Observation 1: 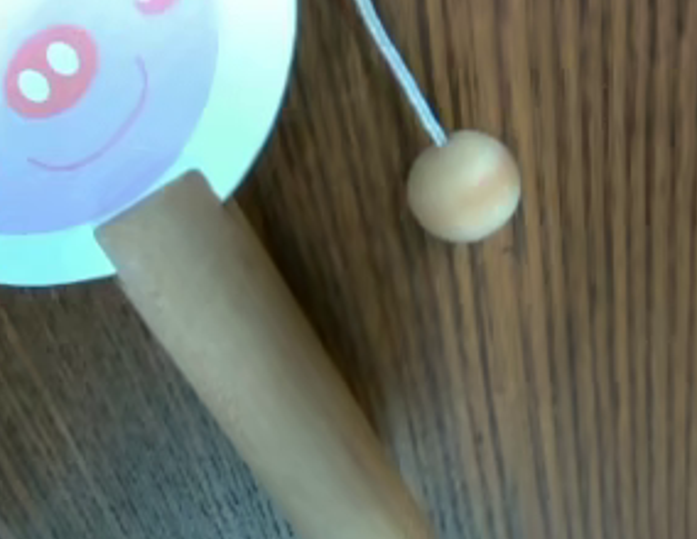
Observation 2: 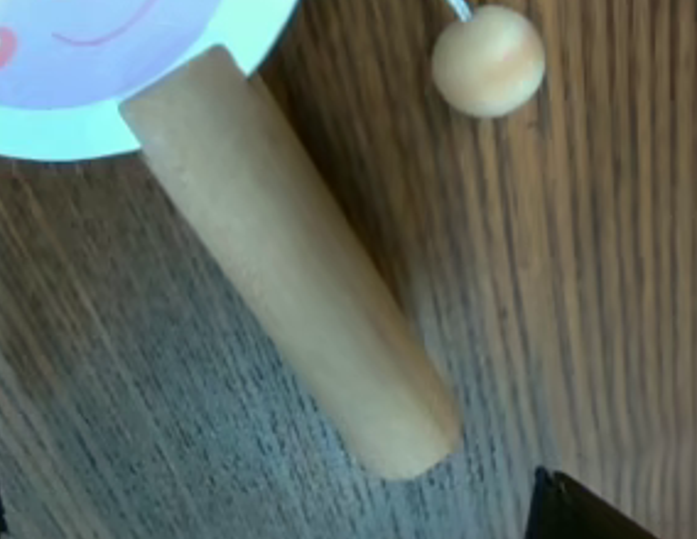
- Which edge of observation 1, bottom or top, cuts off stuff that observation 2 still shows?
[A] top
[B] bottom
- B
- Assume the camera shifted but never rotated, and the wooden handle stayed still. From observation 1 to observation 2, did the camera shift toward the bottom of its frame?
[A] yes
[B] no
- A
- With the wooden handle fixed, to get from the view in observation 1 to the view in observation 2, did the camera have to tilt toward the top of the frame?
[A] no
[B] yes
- A
